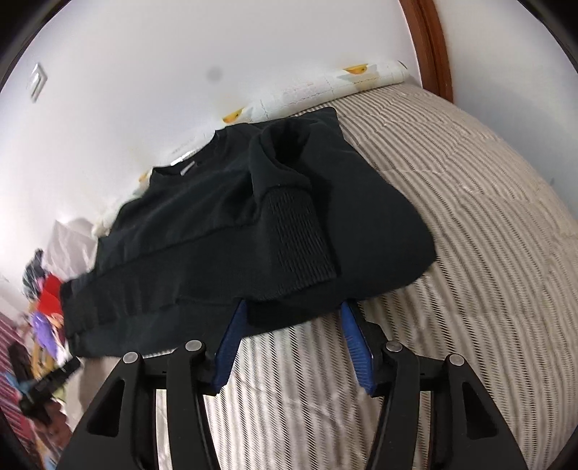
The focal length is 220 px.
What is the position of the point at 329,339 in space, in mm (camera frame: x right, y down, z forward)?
(23, 59, 130)

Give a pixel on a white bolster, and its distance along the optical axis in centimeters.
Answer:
(325, 87), 30.9 centimeters

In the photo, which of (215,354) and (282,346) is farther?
(282,346)

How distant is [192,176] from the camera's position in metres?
0.324

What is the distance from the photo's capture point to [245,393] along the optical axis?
0.126 m

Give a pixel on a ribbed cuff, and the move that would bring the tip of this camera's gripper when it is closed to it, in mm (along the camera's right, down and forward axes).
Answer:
(303, 235), offset (6, -42, -1)

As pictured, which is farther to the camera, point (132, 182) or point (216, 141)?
point (132, 182)

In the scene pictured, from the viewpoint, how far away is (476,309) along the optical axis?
0.333ft

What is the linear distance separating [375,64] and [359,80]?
6.6 cm

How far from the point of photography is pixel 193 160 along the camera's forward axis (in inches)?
13.45

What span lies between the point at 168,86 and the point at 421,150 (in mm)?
439

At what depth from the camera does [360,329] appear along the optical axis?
0.090 m

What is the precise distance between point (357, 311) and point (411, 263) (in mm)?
48

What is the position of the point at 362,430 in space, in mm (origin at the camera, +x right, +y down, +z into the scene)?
(40, 106, 90)

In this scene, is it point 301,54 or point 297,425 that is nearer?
point 297,425

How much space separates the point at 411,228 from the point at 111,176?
60.2cm

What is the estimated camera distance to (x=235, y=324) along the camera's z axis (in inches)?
3.87

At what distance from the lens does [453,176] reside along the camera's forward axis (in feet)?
0.521

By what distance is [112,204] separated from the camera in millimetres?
421
